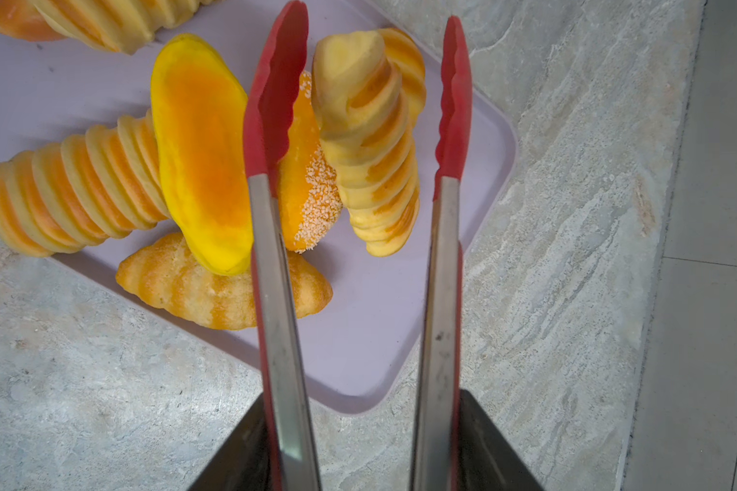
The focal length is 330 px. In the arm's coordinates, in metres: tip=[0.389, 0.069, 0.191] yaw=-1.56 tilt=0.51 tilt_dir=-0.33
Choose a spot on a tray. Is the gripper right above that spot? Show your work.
Tray: at (367, 352)
Where the gripper would land: (322, 302)
Error right in the image ~ 0.040 m
Error up in the image ~ -0.047 m
Image right, in the arm's axes = (cos(yaw), sin(yaw)) = (cos(-1.56), sin(-1.56)) = (0.011, -1.000)
Image up, in the arm's axes = (-sin(yaw), cos(yaw)) = (1.000, 0.011)
Move = error right * image right + error up * image up = 0.040 * (0.011, -1.000) + (-0.047) * (1.000, 0.011) = (-0.047, -0.041) m
Target = tip + move = (0.389, 0.069) + (-0.047, -0.041) = (0.342, 0.028) m
Distance to move = sqrt((-0.047)**2 + (-0.041)**2) = 0.062 m
Lined up (within 0.02 m)? 0.062 >= 0.02, so no
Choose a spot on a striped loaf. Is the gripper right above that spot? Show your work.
Striped loaf: at (367, 137)
Where the gripper would land: (322, 302)
Error right in the image ~ 0.017 m
Error up in the image ~ 0.091 m
Image right, in the arm's axes = (cos(yaw), sin(yaw)) = (cos(-1.56), sin(-1.56)) = (0.011, -1.000)
Image up, in the arm's axes = (-sin(yaw), cos(yaw)) = (1.000, 0.011)
Move = error right * image right + error up * image up = 0.017 * (0.011, -1.000) + 0.091 * (1.000, 0.011) = (0.091, -0.016) m
Target = tip + move = (0.389, 0.069) + (0.091, -0.016) = (0.480, 0.053) m
Distance to move = sqrt(0.091**2 + (-0.016)**2) = 0.092 m
Lined up (within 0.02 m)? 0.092 >= 0.02, so no
